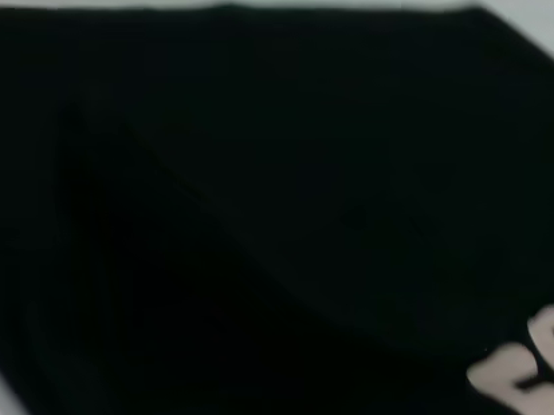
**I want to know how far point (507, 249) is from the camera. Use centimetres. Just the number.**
38.2

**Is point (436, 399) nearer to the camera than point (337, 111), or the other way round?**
point (436, 399)

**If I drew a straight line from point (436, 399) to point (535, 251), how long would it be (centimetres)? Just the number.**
13.5

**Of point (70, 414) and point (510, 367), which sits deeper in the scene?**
point (510, 367)

